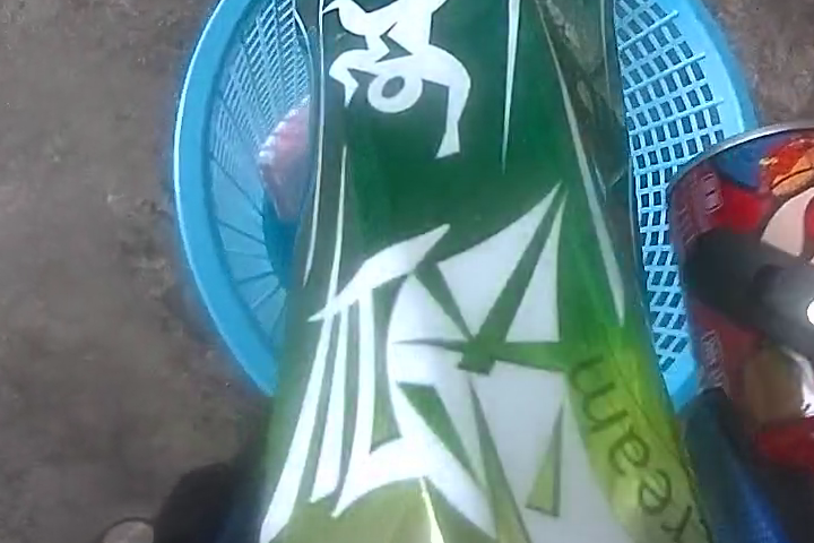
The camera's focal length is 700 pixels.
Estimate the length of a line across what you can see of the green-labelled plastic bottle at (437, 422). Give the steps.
Real span ≈ 5.4 cm
Opposite edges: (269, 442), (666, 396)
Span in the image = √((666 - 269)² + (442 - 396)²) = 400 px
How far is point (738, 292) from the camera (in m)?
0.142
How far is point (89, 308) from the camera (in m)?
0.377
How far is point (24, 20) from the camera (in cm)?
37.1
